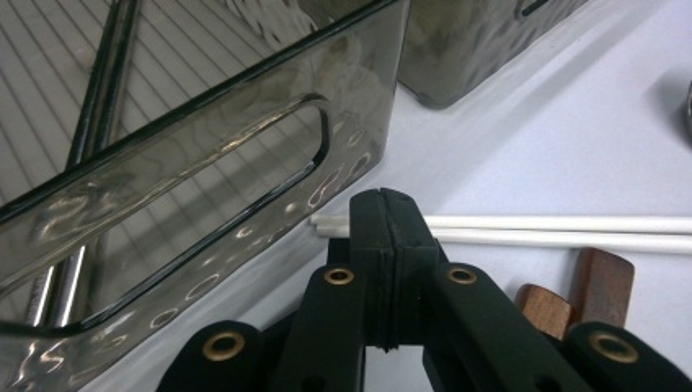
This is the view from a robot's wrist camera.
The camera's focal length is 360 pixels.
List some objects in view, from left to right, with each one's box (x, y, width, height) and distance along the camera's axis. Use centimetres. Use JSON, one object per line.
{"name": "gray translucent plastic container", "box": [0, 0, 408, 390], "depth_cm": 7.5}
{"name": "white chopstick", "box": [310, 214, 382, 20], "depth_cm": 13.8}
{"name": "white chopstick", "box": [317, 225, 375, 30], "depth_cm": 13.4}
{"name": "gray translucent plastic container", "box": [400, 0, 186, 108], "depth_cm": 13.3}
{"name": "brown wooden block", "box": [516, 284, 57, 56], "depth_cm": 11.4}
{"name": "brown wooden block", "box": [568, 248, 67, 79], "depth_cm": 11.8}

